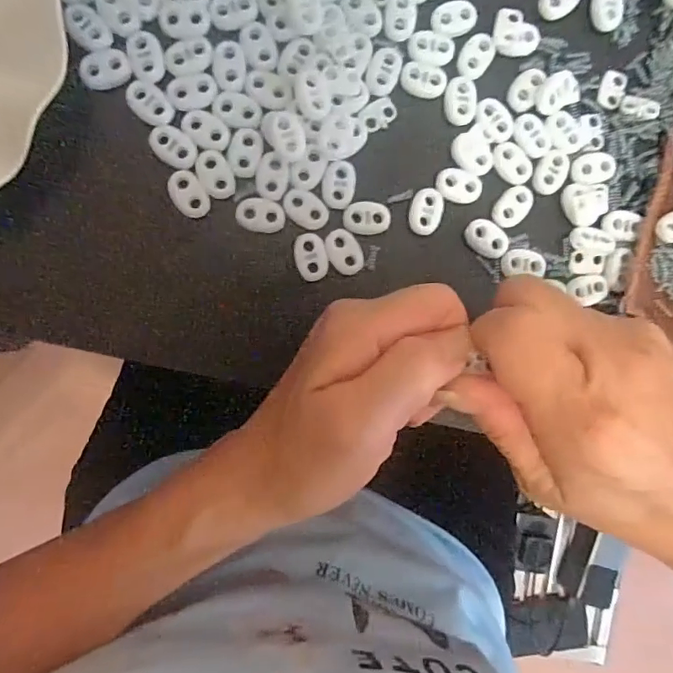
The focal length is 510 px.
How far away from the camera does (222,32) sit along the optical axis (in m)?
0.236

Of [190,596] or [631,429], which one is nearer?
[631,429]

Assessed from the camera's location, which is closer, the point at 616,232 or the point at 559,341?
the point at 559,341

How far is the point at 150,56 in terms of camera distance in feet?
0.762

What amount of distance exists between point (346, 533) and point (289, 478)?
0.542ft

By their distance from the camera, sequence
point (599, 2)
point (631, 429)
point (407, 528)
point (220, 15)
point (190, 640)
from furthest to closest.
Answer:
1. point (407, 528)
2. point (599, 2)
3. point (220, 15)
4. point (190, 640)
5. point (631, 429)

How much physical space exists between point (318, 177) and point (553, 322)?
0.129 meters

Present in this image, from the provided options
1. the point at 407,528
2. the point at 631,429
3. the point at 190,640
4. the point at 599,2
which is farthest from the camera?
the point at 407,528

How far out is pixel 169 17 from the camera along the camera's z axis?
0.764ft

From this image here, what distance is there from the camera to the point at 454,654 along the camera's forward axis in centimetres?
25.0

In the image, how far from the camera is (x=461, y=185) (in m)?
0.252

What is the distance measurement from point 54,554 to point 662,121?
0.360 meters

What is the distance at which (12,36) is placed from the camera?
8.54 inches

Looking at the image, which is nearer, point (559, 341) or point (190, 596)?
point (559, 341)

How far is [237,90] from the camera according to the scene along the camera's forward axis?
238 millimetres

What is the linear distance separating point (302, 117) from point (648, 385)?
18.1 cm

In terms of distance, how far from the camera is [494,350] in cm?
17.6

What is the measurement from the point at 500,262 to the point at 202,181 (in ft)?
0.491

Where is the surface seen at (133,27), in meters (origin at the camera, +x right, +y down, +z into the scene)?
(-0.092, -0.140, 0.231)

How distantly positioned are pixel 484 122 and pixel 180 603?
27.6 cm

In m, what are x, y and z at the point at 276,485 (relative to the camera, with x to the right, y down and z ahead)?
(-0.022, 0.054, 0.184)

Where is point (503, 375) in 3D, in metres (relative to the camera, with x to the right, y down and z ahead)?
(0.057, 0.013, 0.175)

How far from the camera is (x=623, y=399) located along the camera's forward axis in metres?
0.165
